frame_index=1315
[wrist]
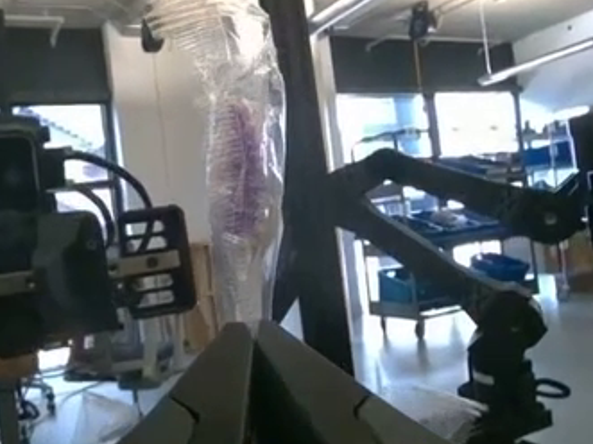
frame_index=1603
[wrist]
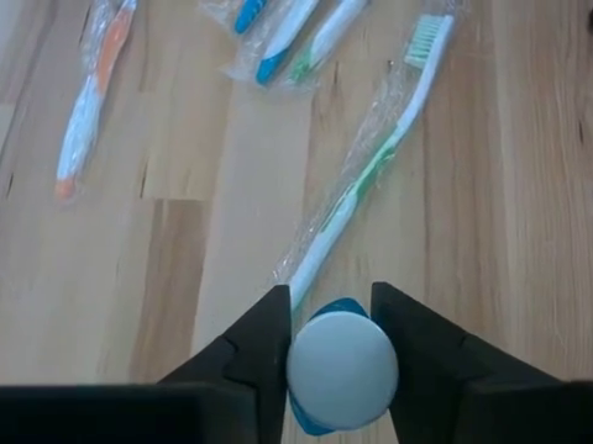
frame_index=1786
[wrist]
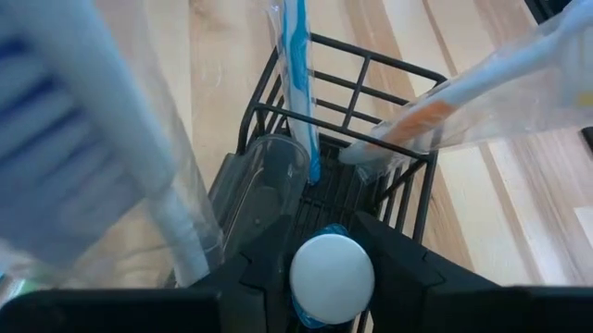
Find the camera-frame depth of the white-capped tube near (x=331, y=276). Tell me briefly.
0.08 meters or so.
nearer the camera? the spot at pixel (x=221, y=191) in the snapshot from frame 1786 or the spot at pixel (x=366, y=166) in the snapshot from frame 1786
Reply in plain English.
Closer: the spot at pixel (x=221, y=191) in the snapshot from frame 1786
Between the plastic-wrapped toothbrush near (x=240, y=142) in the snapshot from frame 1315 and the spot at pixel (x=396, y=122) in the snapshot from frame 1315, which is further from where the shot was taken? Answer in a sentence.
That would be the spot at pixel (x=396, y=122) in the snapshot from frame 1315.
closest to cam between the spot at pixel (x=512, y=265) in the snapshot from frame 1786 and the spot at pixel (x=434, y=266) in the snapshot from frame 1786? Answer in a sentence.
Pretty sure it's the spot at pixel (x=434, y=266) in the snapshot from frame 1786.
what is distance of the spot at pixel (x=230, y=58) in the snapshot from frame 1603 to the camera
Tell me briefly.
Depth: 0.22 meters.
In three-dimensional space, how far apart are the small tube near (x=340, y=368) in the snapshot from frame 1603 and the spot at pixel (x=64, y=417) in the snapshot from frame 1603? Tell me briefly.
roughly 0.06 meters
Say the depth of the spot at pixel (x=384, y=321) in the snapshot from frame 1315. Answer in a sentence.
It's about 4.49 meters away.
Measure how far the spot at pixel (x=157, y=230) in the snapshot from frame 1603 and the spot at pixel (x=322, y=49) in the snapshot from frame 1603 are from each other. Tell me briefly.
Around 0.12 meters, point to point.
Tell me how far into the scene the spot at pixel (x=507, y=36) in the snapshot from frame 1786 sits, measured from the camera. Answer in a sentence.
It's about 0.27 meters away.
